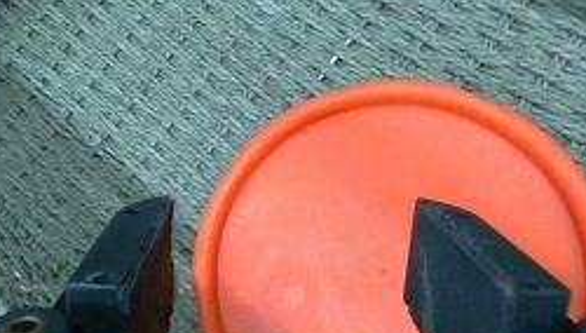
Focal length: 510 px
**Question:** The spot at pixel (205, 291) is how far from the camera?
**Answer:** around 201 mm

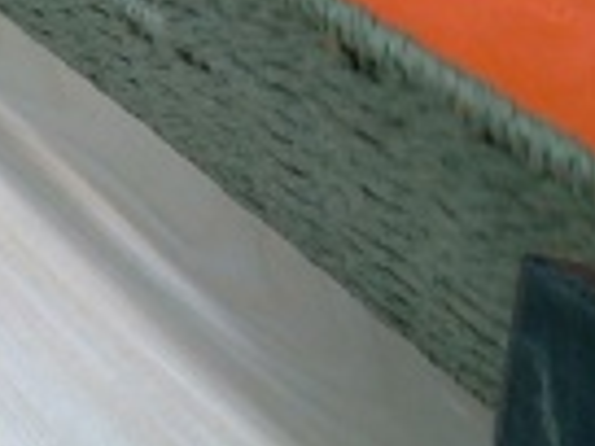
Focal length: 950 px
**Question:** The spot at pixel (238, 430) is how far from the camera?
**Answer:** around 253 mm

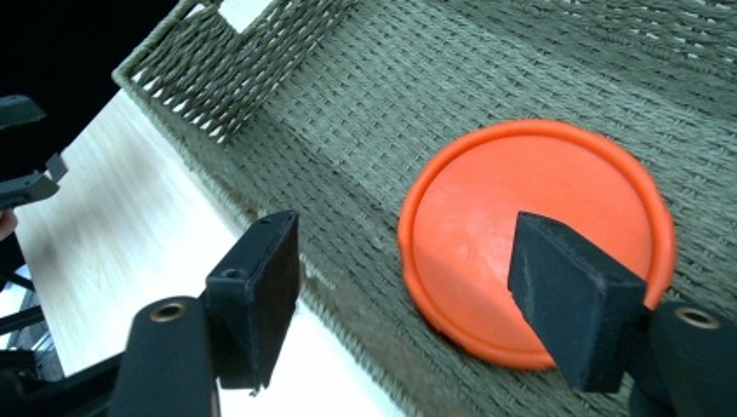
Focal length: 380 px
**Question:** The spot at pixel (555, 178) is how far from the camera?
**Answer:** around 229 mm

